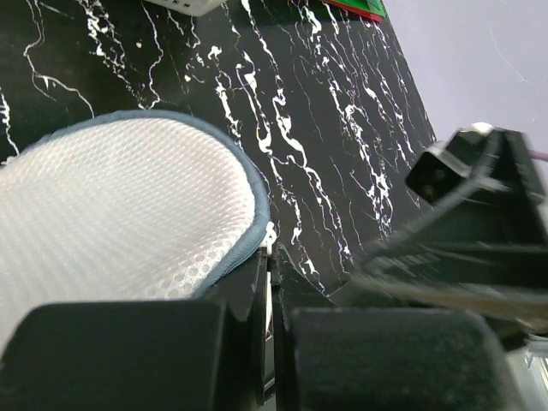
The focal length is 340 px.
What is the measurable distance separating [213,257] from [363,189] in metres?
0.372

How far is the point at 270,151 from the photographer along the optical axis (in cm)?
36.2

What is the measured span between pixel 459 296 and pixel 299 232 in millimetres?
238

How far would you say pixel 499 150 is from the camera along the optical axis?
0.175 meters

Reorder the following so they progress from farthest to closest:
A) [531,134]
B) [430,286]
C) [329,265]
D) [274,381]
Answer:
[531,134] → [329,265] → [430,286] → [274,381]

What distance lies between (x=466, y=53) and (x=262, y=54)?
1.511ft

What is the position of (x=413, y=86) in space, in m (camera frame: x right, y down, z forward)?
(0.270, -0.239, 0.645)

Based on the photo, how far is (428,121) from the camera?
0.648 metres

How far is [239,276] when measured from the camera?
10.2 cm

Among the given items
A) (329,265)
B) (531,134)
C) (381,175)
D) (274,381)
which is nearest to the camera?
(274,381)

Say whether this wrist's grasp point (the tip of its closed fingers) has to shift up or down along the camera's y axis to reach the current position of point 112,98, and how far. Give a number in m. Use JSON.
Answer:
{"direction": "up", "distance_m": 0.108}

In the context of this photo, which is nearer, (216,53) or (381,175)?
(216,53)

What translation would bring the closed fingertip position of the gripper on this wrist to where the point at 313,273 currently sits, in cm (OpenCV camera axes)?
(4.3, 5.0, 20.9)

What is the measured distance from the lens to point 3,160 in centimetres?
21.3

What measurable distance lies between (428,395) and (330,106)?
45.7 cm

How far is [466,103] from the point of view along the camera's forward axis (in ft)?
2.133

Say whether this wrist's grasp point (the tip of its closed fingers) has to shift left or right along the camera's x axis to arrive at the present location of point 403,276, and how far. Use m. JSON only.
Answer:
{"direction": "right", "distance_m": 0.054}

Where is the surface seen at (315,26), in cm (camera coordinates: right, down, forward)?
(5.8, -26.5, 48.1)

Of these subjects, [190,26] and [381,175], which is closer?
[190,26]

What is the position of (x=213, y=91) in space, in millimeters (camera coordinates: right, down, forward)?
(-62, -118, 334)

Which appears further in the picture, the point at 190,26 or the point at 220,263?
the point at 190,26

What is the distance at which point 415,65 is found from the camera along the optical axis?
0.666 meters

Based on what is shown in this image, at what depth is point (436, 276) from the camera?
5.29 inches

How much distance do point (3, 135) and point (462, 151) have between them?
1.040ft

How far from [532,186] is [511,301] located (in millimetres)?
62

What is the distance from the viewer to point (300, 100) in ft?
1.367

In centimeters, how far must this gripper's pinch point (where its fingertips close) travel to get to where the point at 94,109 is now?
20.1
